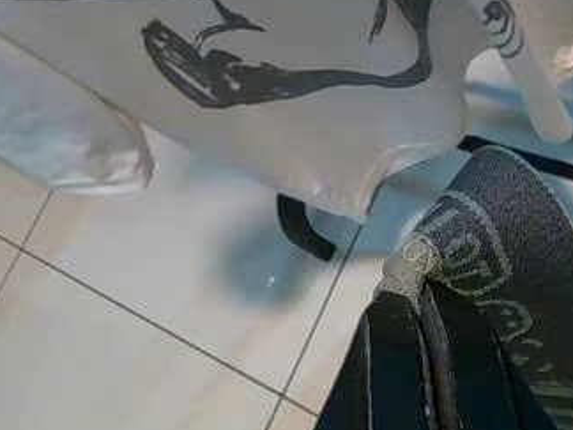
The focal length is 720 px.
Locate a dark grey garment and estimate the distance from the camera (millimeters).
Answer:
(545, 324), 116 millimeters

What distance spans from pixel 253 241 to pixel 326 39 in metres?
0.48

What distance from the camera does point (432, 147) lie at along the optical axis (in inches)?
25.56

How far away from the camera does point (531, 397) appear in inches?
3.26

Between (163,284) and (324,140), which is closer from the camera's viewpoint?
(324,140)

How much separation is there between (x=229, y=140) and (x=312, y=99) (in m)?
0.07

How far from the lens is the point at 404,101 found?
22.96 inches

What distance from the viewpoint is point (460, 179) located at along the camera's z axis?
11.0cm

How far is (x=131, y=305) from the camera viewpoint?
1019mm

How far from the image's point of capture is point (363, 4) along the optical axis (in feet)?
1.58

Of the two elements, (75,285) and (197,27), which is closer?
(197,27)

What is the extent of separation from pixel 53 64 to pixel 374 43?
0.22 metres

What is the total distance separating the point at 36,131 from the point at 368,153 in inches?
11.00

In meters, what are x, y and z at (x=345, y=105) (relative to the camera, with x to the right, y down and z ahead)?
(0.048, -0.089, 0.572)

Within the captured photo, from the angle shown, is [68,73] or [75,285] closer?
[68,73]

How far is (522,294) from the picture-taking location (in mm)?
109

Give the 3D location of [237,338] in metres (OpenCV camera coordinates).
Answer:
(-0.060, 0.155, 0.911)

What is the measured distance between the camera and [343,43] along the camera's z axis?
1.677 feet
